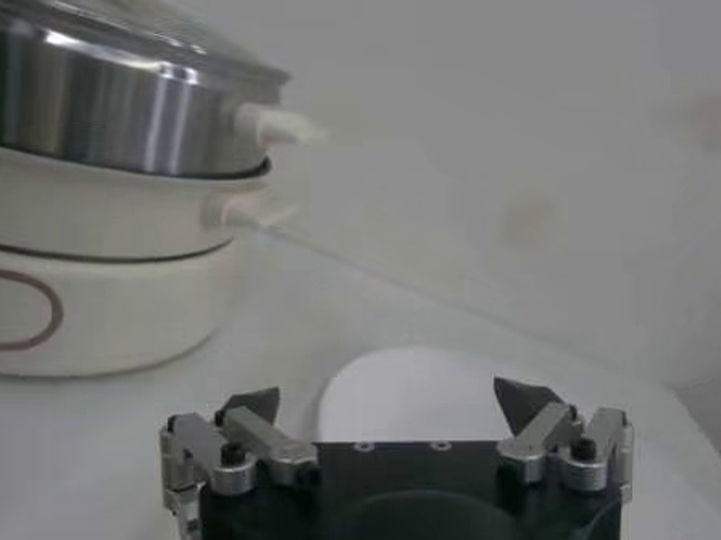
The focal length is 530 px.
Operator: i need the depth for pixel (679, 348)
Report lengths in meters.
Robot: Approximately 0.671 meters.
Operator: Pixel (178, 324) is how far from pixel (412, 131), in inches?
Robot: Approximately 15.9 inches.
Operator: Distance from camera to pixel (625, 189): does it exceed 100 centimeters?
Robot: No.
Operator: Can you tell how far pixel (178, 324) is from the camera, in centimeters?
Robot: Approximately 38.0 centimeters.
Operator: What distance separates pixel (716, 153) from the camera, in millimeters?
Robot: Approximately 597 millimeters.
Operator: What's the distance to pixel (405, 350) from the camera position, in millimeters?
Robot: Approximately 490 millimeters.
